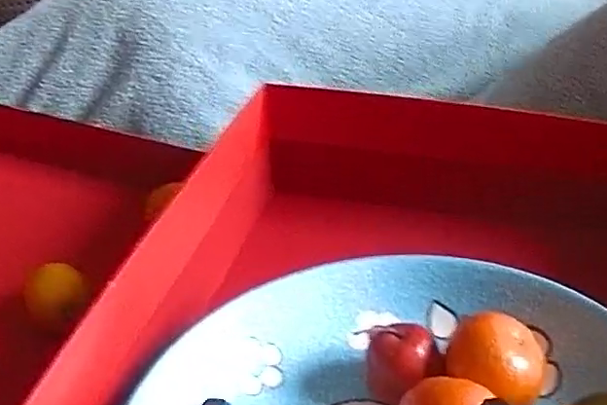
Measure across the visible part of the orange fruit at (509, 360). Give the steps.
Real size ≈ 3.6 cm
Edges: (453, 331), (543, 378)
Size in pixels = √((543 - 453)² + (378 - 331)²) = 102 px
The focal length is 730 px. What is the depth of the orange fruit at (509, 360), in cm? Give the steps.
Distance = focal length · real size / size in pixels = 730 · 3.6 / 102 = 25.8 cm
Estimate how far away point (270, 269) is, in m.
0.34
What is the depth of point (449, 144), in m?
0.35
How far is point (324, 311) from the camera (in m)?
0.29
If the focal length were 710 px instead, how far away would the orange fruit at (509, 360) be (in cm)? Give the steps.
Distance = focal length · real size / size in pixels = 710 · 3.6 / 102 = 25.1 cm
